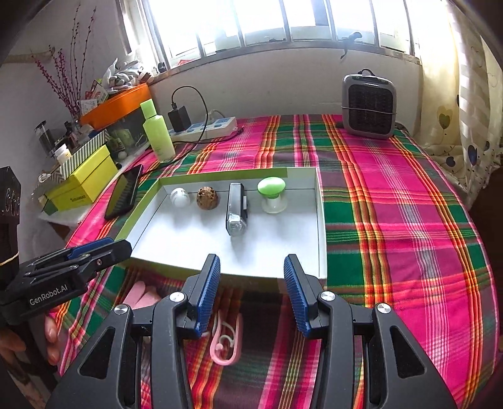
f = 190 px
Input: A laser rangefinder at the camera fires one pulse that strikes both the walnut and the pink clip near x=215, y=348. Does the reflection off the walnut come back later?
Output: yes
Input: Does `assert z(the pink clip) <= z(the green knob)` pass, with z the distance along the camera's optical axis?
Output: yes
